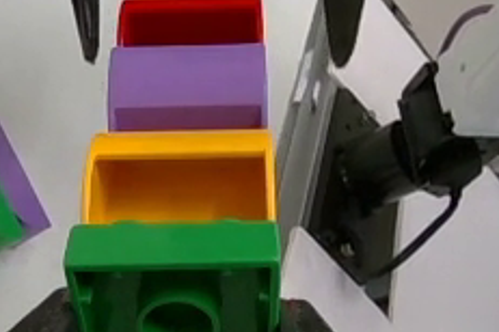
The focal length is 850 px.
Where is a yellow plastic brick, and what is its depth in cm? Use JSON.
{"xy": [145, 177], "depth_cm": 15.1}
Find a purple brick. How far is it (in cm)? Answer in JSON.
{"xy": [165, 87], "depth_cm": 16.8}
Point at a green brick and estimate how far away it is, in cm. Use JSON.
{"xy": [173, 302], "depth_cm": 13.9}
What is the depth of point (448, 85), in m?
0.616
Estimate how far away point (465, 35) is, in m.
0.595
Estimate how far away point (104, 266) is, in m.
0.126
